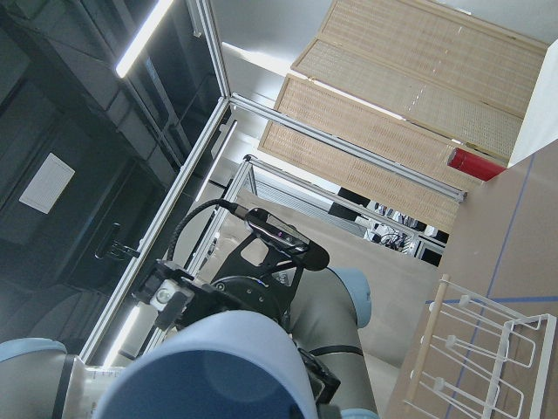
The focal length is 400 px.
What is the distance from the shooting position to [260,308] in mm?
366

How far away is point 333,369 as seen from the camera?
408 millimetres

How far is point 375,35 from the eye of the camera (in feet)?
6.92

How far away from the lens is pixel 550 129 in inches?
47.56

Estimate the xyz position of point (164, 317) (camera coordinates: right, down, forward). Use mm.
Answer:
(-70, 67, 245)

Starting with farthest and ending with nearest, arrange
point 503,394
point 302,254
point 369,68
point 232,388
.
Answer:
point 369,68, point 503,394, point 302,254, point 232,388

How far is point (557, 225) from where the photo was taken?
0.79 m

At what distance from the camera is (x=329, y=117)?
1918 mm

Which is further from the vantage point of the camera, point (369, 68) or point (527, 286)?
point (369, 68)

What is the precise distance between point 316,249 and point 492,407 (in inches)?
22.08

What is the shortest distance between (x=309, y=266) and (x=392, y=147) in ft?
5.25

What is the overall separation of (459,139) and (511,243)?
1.07 meters

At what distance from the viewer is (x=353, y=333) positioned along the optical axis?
44.4 centimetres

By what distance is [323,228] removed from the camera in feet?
6.42

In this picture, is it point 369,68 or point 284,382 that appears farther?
point 369,68

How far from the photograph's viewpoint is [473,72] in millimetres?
2035

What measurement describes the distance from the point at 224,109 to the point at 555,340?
1180 millimetres

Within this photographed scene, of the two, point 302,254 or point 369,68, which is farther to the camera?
point 369,68

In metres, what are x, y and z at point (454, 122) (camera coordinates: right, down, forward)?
(0.839, -0.408, 1.923)

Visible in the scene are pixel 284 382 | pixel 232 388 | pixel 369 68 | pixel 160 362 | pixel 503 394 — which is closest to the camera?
pixel 284 382

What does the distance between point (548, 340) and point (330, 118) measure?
142.7cm

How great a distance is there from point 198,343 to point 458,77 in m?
2.22

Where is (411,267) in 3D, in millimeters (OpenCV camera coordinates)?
(622, 279, 1885)
